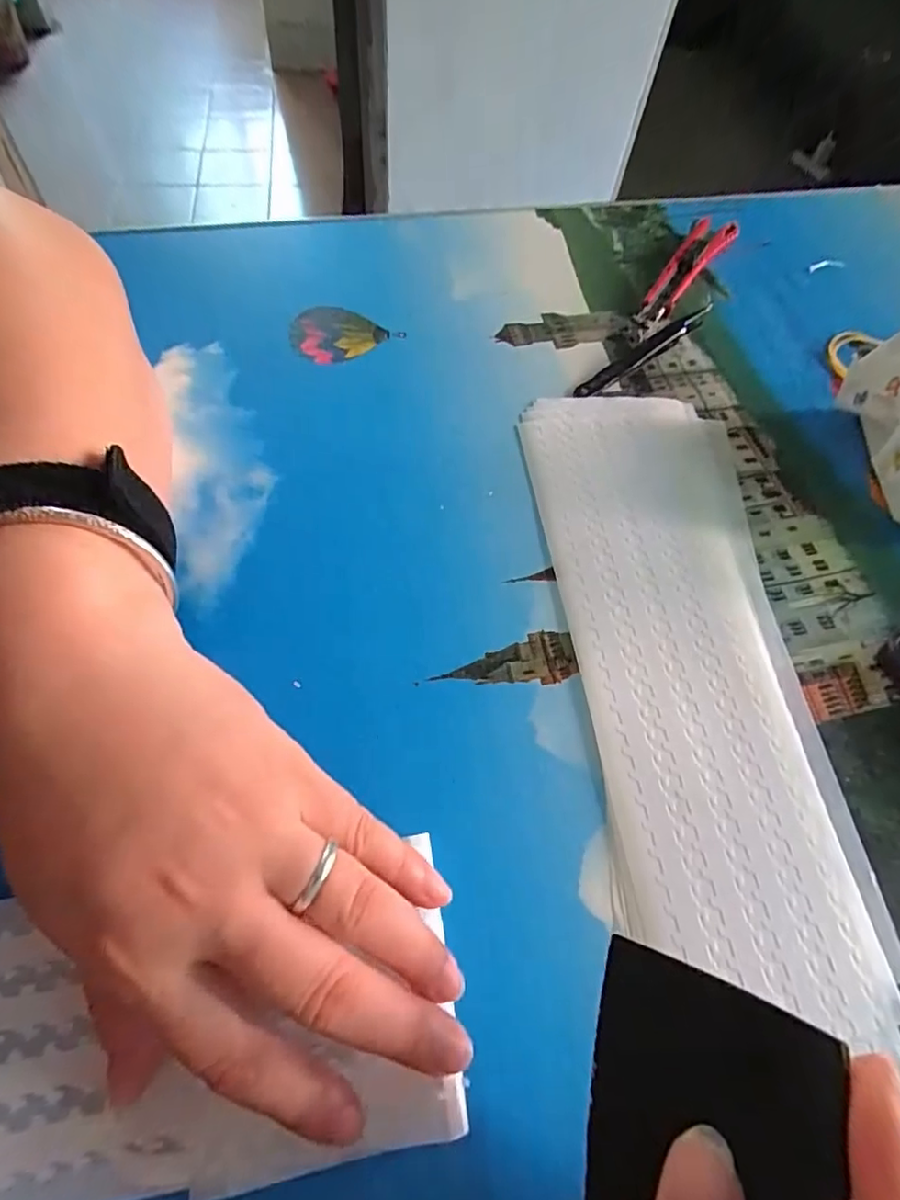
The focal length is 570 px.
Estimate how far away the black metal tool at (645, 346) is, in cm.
32.6
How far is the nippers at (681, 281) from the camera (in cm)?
36.2
